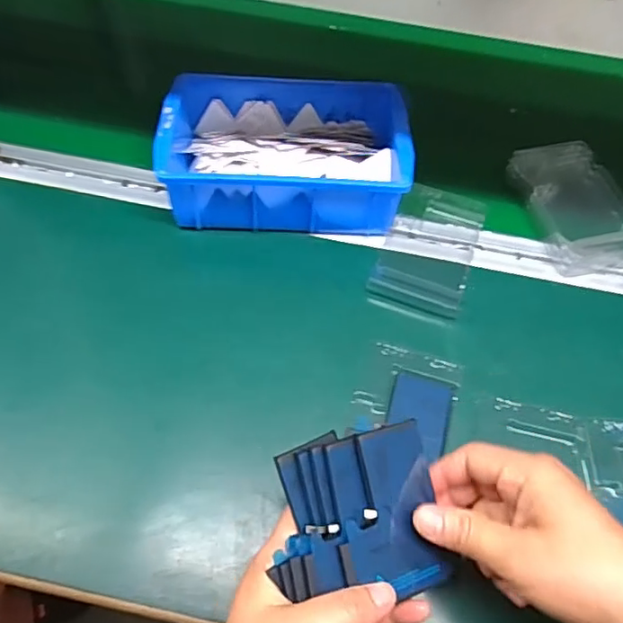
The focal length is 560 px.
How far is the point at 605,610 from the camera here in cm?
25.1

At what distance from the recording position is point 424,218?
0.498 metres

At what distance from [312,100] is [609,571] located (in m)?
0.421

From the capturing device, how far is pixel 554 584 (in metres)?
0.261

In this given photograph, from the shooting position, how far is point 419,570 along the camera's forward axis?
12.06 inches

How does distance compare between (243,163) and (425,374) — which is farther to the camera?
(243,163)

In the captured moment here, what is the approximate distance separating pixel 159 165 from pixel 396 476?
0.926 ft

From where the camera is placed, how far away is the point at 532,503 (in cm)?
28.3

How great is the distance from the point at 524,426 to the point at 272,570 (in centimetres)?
20.4

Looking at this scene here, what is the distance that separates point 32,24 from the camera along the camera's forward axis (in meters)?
0.661

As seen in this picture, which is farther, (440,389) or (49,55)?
(49,55)

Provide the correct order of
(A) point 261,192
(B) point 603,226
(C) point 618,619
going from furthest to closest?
(B) point 603,226 → (A) point 261,192 → (C) point 618,619

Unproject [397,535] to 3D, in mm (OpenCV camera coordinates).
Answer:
(47, 123, 307)

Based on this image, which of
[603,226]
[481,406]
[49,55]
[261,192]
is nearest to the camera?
[481,406]

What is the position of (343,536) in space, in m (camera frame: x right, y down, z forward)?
(0.017, 0.118, 0.294)

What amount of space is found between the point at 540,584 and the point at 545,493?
0.042 m

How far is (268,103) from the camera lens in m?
0.502

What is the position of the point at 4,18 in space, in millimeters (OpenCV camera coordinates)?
(-351, -336, 637)

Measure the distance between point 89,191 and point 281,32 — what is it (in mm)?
392

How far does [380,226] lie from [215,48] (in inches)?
17.78

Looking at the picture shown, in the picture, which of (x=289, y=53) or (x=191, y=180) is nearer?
(x=191, y=180)

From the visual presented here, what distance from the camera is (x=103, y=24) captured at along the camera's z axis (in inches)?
27.90

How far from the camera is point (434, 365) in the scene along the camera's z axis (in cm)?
40.9
